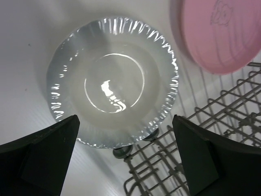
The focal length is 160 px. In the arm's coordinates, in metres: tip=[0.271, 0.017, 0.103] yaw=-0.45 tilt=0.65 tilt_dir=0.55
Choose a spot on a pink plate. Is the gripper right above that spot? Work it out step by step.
Pink plate: pixel (220, 33)
Going straight down, the gripper lands at: (101, 89)
Error right in the image ~ 0.214 m
Error up in the image ~ 0.080 m
Image right, in the arm's axes = (cos(yaw), sin(yaw)) = (cos(-0.45), sin(-0.45)) = (0.900, -0.435)
Image up, in the arm's axes = (-sin(yaw), cos(yaw)) = (0.435, 0.900)
Move = error right * image right + error up * image up = 0.214 * (0.900, -0.435) + 0.080 * (0.435, 0.900) = (0.227, -0.021) m
New position = tip + move = (0.271, 0.017) + (0.227, -0.021) = (0.498, -0.004) m
Length of the move = sqrt(0.227**2 + (-0.021)**2) = 0.228 m
Lined up (within 0.02 m)? 0.228 >= 0.02, so no
